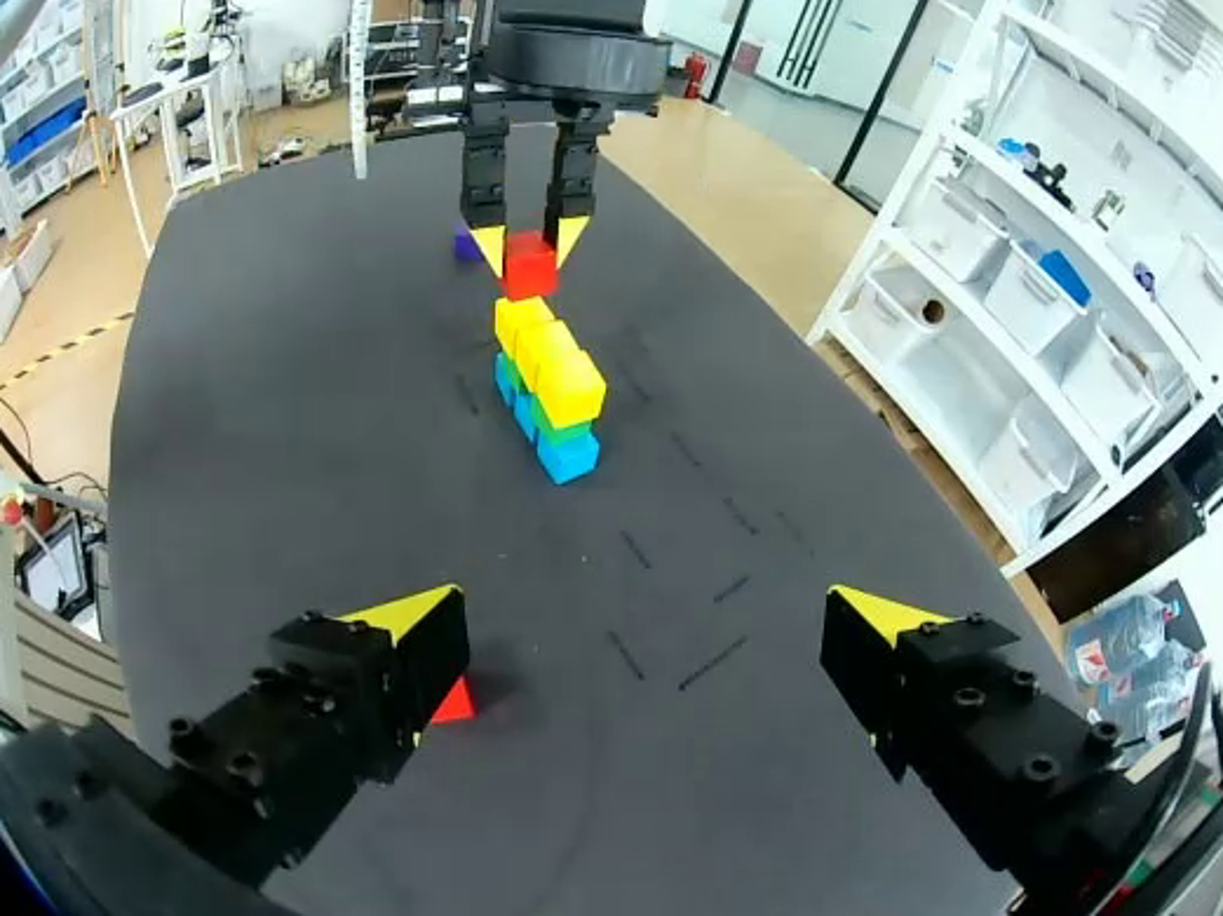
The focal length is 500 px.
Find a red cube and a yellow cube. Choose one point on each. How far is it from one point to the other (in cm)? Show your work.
Red cube: pixel (531, 273), depth ≈ 27.5 cm
Yellow cube: pixel (571, 388), depth ≈ 27.7 cm
Offset in the image plane ≈ 7.2 cm
Depth offset = 27.7 - 27.5 = 0.2 cm
Distance = √(offset in the image plane² + depth offset²) = √(7.2² + 0.2²) = 7.2 cm
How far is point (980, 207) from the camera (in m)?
1.16
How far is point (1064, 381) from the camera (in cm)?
109.0
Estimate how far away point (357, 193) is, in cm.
49.2
